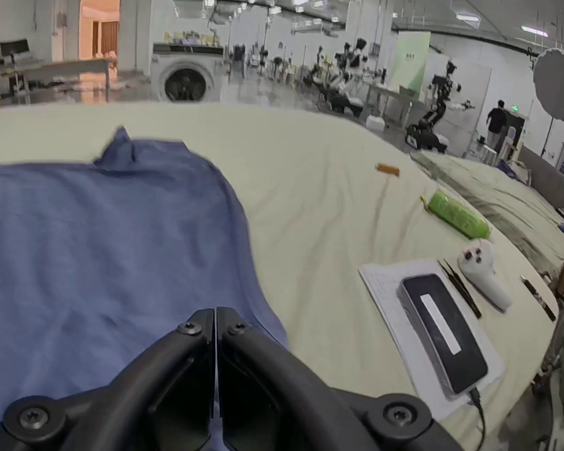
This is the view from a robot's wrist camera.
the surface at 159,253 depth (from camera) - 27.2 cm.
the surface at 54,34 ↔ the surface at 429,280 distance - 735.9 cm.
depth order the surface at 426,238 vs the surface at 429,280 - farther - The surface at 426,238.
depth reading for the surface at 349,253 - 36.0 cm.
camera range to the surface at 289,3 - 596.3 cm.
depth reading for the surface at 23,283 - 17.3 cm.
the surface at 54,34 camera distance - 308.4 cm.
